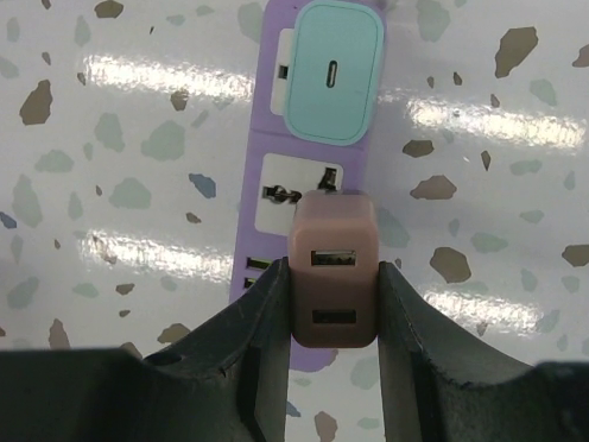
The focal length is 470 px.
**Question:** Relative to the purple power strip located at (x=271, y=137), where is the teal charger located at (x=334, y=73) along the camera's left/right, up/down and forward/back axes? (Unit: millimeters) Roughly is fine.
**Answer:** right 26mm, up 12mm, back 47mm

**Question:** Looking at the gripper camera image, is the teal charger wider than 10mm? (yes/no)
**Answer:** yes

